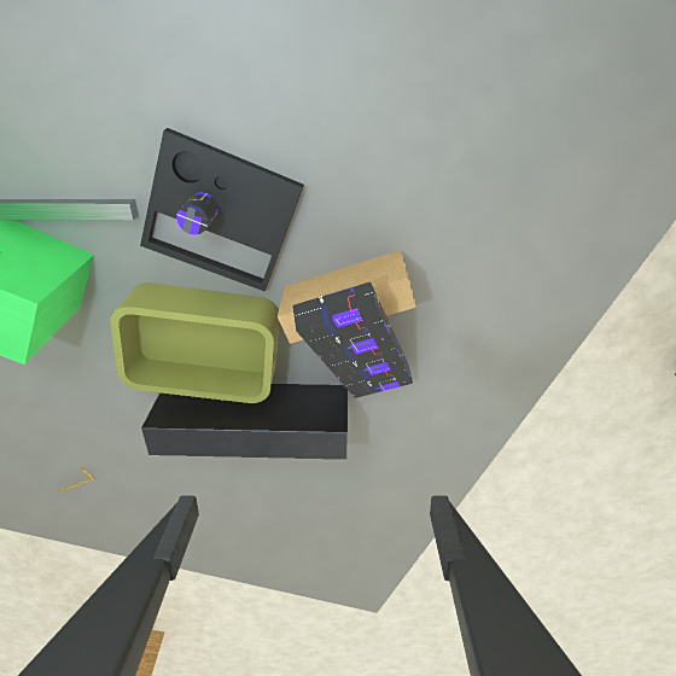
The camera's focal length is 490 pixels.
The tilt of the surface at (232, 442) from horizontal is 0 degrees.
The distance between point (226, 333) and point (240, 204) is 16.4 cm.
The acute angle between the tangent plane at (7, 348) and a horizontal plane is 0 degrees.
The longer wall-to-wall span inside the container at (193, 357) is 16.0 cm.
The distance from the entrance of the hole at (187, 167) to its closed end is 1.0 cm.
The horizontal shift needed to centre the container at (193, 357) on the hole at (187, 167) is 19.9 cm.
